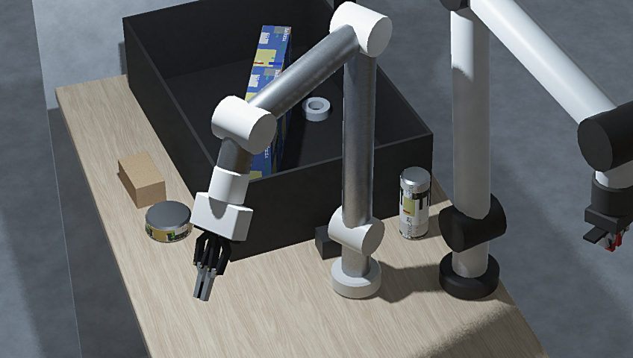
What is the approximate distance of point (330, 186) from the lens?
2.927m

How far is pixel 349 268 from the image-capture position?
9.317 ft

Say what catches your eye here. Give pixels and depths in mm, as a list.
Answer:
- block [326, 244]: 2919 mm
- can [414, 203]: 2924 mm

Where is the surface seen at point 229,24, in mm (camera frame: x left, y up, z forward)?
(180, 319, 3374)

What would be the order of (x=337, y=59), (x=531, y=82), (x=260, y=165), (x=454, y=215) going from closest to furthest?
(x=337, y=59) → (x=454, y=215) → (x=260, y=165) → (x=531, y=82)

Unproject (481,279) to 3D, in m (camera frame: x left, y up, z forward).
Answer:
(-0.287, -0.175, 2.843)

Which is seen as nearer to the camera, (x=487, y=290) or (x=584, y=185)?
(x=487, y=290)

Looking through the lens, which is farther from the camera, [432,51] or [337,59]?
[432,51]

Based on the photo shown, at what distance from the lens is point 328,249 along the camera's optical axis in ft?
9.606

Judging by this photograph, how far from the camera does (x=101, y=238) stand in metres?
3.778

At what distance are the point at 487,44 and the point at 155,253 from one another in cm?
75.8

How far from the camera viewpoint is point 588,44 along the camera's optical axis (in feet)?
16.778

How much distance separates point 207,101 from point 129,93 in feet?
0.542

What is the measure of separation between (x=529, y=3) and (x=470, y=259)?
8.597 ft

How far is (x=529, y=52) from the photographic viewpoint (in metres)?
2.415

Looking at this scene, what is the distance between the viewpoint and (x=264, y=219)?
114.58 inches

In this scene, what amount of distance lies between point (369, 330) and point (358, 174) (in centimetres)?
28.2

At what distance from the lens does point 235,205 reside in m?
2.461
